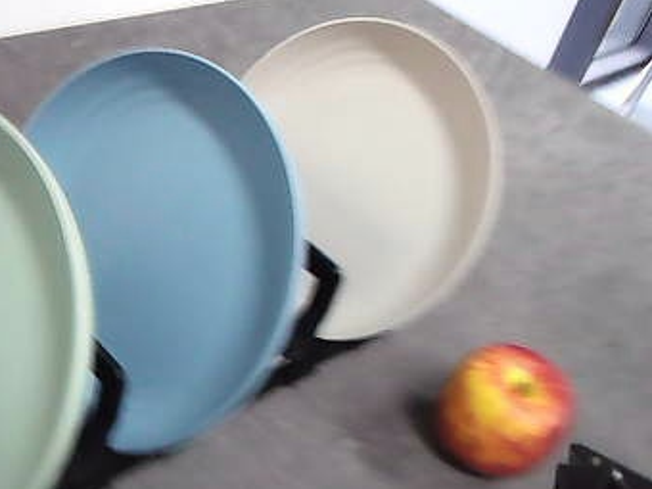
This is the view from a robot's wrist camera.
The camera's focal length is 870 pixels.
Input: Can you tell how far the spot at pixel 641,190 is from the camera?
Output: 0.837m
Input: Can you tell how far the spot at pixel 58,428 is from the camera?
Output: 0.314m
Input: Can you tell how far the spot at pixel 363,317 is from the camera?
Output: 0.526m
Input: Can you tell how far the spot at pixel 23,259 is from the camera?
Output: 0.358m
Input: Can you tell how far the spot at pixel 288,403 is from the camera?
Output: 0.514m
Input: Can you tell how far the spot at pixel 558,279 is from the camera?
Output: 0.691m
